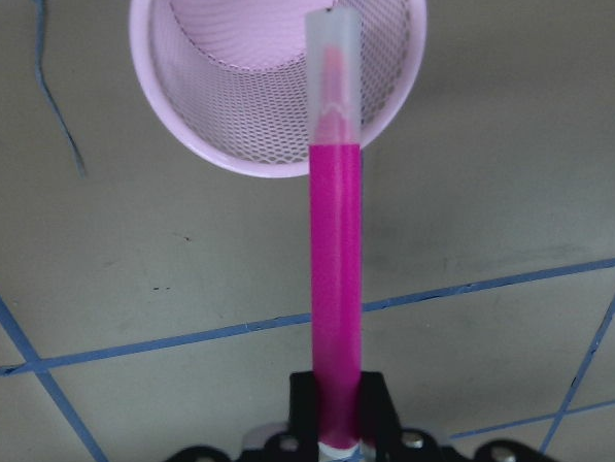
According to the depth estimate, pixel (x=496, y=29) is 255 millimeters from the camera.
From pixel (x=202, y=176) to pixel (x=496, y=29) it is 180 millimeters.
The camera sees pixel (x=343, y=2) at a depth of 216 millimeters.
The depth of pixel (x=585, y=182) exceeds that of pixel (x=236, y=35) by 107 millimeters.
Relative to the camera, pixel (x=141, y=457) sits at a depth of 449 millimeters.
